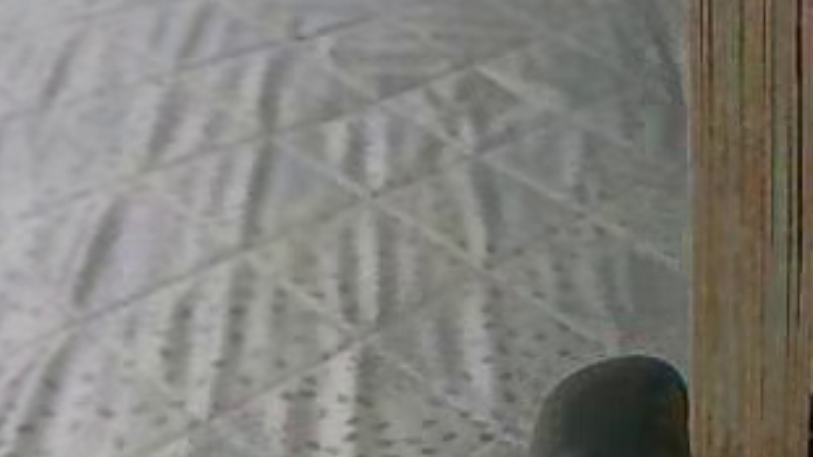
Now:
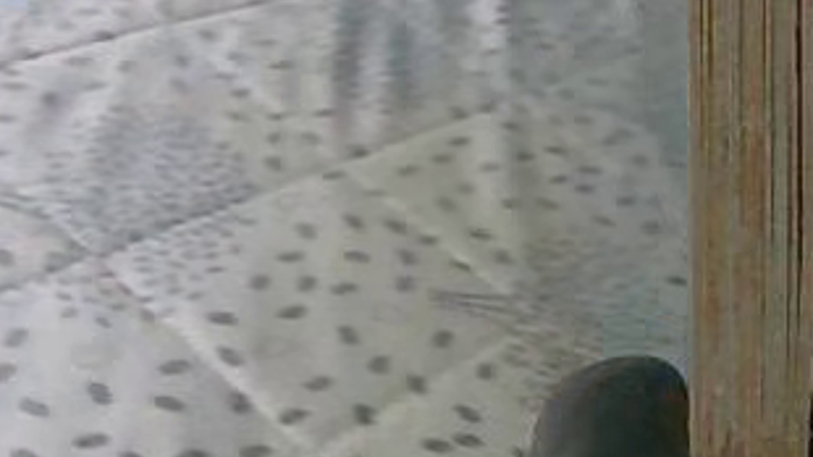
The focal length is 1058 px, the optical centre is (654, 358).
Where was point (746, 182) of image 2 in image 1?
moved
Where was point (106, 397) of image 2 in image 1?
out of view
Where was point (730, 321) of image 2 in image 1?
moved
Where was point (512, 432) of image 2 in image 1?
out of view
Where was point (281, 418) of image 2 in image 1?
out of view
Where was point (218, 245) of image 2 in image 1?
out of view
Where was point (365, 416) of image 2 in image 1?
out of view
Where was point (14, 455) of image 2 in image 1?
out of view
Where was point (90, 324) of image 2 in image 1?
out of view
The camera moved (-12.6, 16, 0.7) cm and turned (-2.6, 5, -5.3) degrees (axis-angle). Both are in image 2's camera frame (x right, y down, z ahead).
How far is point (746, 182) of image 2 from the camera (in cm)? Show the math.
Same point in image 1: it moved, so can't triangulate
Depth by eye ≈ 7.7 cm
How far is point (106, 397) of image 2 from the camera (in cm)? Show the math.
Same point in image 1: out of view, so can't triangulate
Depth by eye ≈ 29.9 cm
